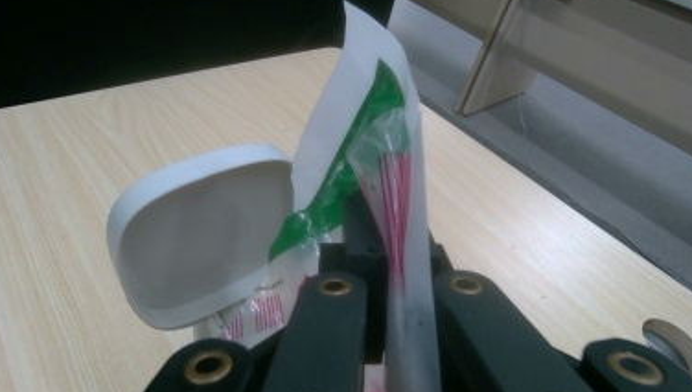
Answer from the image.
Question: Is the point at (126,32) further back in the scene than the point at (253,357)?
Answer: yes

Question: How far is it from the point at (194,282) over to the point at (253,357)? No need to be exact.
Answer: 11 centimeters

Question: Is it more than 53 centimeters from the camera to the point at (245,32)?
Answer: yes

Question: The point at (54,138) or the point at (418,282): which one is farther away from the camera?
Answer: the point at (54,138)

